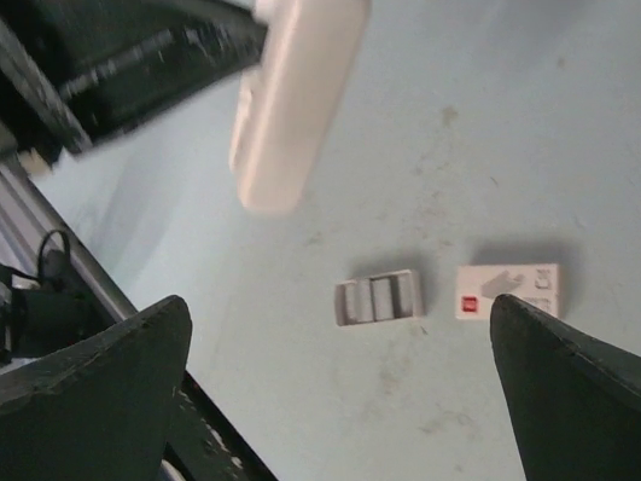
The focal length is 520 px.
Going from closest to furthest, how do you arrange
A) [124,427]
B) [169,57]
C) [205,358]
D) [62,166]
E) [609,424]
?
[609,424], [124,427], [169,57], [205,358], [62,166]

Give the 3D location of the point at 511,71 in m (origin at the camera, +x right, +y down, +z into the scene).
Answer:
(0.116, -0.103, 0.312)

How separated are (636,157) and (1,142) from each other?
0.28m

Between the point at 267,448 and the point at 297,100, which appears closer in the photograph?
the point at 297,100

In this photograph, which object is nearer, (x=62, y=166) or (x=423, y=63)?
(x=423, y=63)

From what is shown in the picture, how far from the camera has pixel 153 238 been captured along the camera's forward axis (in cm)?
48.1

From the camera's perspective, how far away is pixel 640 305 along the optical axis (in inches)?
9.84

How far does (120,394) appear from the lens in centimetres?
10.5

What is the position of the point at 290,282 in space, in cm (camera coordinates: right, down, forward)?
(-2.2, 3.0, 38.0)

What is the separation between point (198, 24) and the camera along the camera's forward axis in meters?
0.19

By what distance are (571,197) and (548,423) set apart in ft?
0.67

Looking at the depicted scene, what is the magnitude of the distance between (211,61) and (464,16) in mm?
209

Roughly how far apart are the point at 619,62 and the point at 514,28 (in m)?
0.07

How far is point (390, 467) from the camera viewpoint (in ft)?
1.01

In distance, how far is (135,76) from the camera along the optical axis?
0.634 ft

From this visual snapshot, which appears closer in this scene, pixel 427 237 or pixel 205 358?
pixel 427 237

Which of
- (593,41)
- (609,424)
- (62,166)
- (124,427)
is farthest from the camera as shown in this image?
(62,166)

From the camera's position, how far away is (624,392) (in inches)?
3.06

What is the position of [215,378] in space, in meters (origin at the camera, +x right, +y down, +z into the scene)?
(-0.081, 0.107, 0.404)

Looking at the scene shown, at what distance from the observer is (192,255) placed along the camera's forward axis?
44.6 centimetres

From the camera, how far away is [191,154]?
0.47m

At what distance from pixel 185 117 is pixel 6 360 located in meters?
0.26

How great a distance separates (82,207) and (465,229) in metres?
0.42
